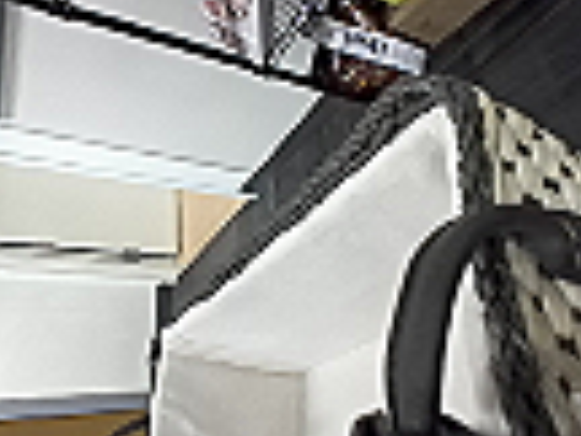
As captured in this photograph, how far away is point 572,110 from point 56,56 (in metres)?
1.49

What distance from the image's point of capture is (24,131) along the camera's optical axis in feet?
5.98

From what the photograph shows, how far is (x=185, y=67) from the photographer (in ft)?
5.29

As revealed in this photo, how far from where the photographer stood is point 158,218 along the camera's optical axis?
3.54m

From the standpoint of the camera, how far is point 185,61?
159.4 centimetres

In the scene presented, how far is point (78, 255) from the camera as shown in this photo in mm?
3212

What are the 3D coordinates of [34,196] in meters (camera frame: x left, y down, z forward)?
(1.620, -0.140, 3.118)

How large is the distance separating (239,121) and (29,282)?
79.65 inches

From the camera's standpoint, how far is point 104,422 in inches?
58.65

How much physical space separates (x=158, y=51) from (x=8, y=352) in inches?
91.28

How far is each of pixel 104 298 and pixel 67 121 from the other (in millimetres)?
1812

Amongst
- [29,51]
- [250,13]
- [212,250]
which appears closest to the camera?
[250,13]

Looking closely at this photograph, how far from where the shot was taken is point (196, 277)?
3167 millimetres

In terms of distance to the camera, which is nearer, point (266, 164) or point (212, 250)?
point (266, 164)

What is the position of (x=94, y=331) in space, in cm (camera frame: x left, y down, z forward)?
(129.1, 74.7, 323.0)

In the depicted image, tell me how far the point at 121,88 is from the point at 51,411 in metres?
1.05

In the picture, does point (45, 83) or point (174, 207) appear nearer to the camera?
point (45, 83)

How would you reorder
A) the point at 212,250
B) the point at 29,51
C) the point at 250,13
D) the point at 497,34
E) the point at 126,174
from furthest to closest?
1. the point at 212,250
2. the point at 126,174
3. the point at 29,51
4. the point at 497,34
5. the point at 250,13

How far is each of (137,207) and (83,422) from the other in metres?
2.17

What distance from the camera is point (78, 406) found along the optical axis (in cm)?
148.4

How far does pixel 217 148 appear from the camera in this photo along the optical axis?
2.04 m

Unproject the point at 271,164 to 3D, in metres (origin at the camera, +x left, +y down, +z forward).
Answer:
(0.085, -0.257, 2.243)

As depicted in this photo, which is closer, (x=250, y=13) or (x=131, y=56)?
(x=250, y=13)
